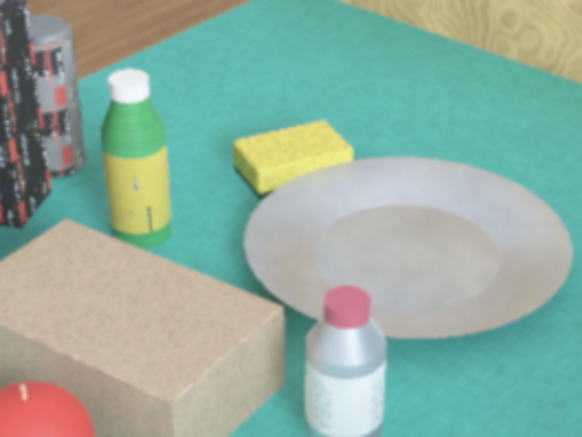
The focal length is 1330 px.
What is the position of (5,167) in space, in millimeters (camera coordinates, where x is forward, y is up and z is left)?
(1086, 40, 229)

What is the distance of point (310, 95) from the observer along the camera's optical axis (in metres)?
1.318

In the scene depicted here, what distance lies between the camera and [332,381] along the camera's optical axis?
2.786 feet

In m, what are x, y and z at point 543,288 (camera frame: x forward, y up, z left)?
(1.013, -0.053, -0.193)

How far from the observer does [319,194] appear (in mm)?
1138

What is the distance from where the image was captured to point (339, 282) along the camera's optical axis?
1044mm

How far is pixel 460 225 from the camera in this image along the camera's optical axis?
3.651 ft

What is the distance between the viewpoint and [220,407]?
0.877 m

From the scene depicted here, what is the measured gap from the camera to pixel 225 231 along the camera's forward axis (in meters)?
1.113

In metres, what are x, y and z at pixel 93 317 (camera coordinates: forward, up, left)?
(0.897, -0.066, 0.133)

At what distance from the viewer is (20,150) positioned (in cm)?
109.5

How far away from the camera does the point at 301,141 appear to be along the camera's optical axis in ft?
3.872
